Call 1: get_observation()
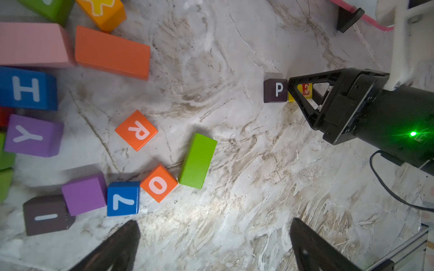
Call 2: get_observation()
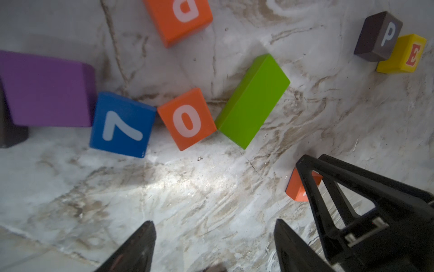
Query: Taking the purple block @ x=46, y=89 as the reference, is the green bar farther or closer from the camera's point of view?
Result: Farther
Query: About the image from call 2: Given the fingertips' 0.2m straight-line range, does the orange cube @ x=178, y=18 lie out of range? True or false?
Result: False
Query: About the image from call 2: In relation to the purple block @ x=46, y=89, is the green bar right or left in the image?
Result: Right
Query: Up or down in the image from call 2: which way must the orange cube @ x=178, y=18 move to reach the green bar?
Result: Down
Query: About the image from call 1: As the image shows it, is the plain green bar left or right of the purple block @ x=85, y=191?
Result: Right
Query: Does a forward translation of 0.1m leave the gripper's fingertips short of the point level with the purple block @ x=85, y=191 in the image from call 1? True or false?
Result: False
